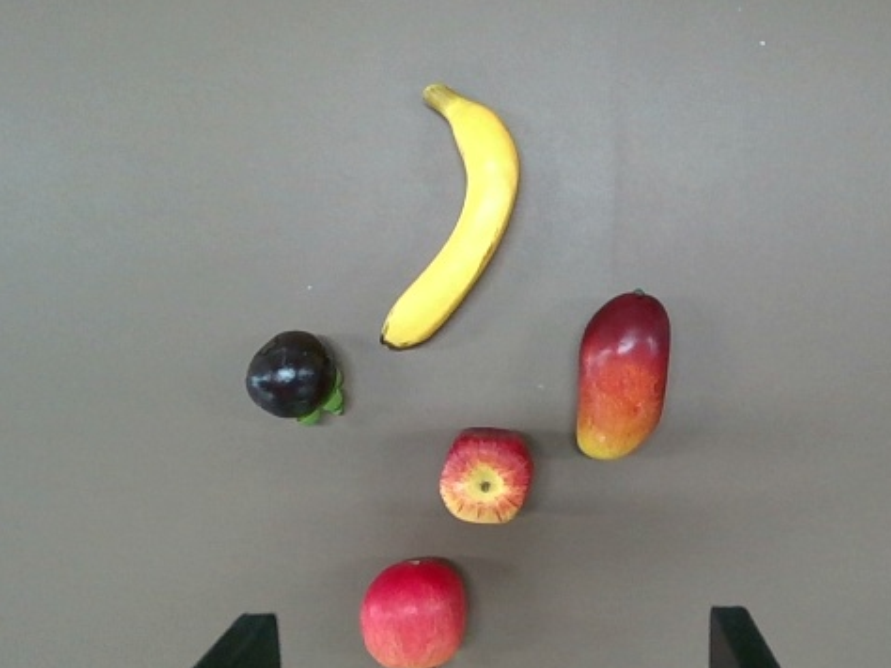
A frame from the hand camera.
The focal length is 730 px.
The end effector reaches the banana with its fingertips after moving 0.030 m left, 0.171 m up and 0.357 m forward.
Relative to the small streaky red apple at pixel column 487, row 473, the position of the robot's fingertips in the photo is lower.
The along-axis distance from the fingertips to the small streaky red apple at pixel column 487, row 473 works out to 0.330 m.
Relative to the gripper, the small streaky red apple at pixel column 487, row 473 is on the left.
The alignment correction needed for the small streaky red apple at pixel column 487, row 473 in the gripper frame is 0.029 m left and 0.050 m down.
